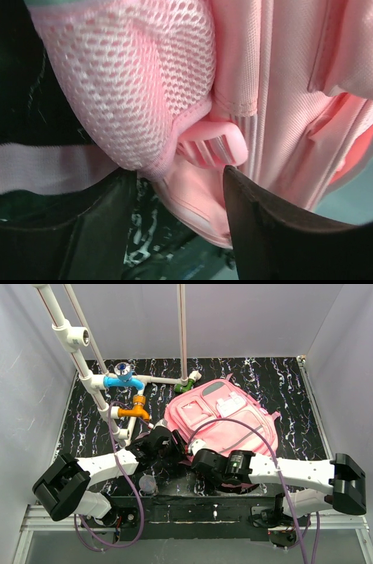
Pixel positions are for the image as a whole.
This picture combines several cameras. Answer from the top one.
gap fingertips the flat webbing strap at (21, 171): 85 mm
